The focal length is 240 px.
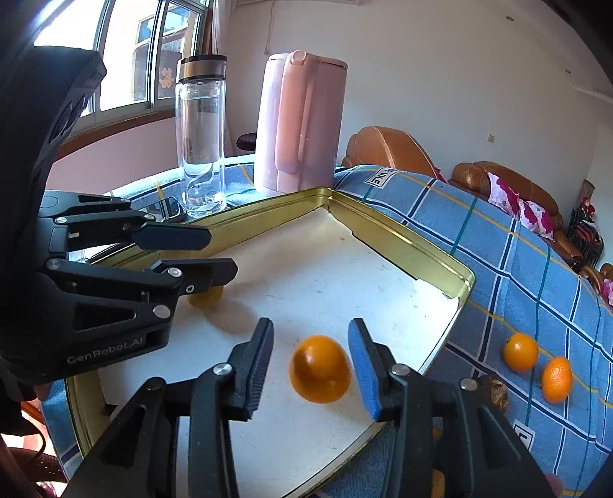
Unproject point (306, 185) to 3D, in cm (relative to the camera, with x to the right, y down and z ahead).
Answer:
(-0.5, -11.6, 33.6)

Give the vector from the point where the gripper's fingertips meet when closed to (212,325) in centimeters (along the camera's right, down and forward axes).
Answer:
(-7.1, 0.8, 2.7)

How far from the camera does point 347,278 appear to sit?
0.213m

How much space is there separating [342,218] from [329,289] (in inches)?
4.13

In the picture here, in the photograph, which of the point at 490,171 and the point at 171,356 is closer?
the point at 171,356

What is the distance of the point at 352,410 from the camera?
0.120 m

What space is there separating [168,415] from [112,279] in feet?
0.185

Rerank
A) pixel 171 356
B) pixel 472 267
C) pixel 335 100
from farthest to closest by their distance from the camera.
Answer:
pixel 335 100, pixel 472 267, pixel 171 356

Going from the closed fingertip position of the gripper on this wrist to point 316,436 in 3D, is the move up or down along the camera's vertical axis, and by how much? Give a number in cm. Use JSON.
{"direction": "down", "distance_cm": 6.1}

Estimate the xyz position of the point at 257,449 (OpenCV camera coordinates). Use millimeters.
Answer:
(-28, 101, 96)

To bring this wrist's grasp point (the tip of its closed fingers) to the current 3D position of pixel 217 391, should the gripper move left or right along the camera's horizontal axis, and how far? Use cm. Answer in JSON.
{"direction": "left", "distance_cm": 3.0}

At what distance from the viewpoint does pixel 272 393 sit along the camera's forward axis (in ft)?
0.411

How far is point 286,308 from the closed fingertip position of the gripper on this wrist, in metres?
0.054

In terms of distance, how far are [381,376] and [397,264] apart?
175 mm

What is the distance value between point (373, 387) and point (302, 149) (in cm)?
28.2

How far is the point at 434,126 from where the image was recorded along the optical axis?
186.4cm

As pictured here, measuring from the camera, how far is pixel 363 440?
0.073 metres

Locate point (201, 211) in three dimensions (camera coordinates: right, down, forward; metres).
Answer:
(-0.145, -0.070, 0.287)

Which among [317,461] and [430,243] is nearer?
[317,461]

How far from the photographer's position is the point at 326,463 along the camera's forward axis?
0.093 metres

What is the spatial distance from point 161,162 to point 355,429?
168.1 centimetres

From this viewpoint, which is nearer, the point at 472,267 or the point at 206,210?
the point at 472,267

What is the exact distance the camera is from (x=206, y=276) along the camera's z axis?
12.0cm

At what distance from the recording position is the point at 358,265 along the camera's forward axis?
0.748ft

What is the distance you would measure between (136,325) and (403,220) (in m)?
0.318

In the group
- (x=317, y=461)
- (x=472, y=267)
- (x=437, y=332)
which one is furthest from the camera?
(x=472, y=267)

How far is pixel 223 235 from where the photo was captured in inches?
8.21
